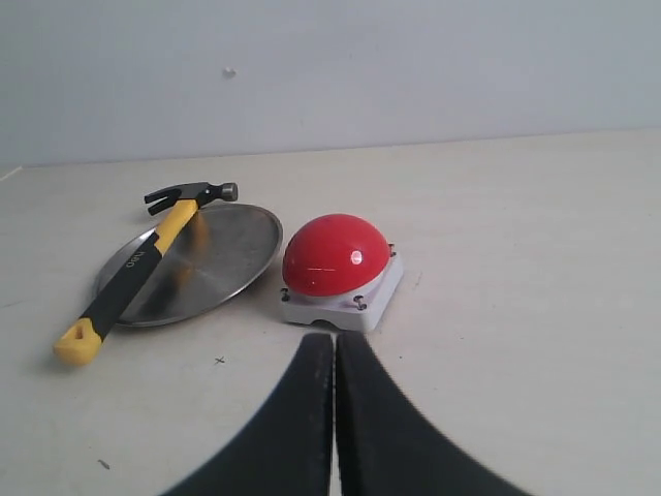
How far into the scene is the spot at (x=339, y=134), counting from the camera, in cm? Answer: About 72 centimetres from the camera.
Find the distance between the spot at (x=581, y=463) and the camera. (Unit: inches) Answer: 11 inches from the camera.
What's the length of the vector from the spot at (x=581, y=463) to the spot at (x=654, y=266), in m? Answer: They're about 0.19 metres apart.
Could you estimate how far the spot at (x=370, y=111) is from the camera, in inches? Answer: Around 27 inches.
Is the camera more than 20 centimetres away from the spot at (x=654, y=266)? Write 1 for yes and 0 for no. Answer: 1
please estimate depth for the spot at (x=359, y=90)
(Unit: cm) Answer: 67 centimetres or so.
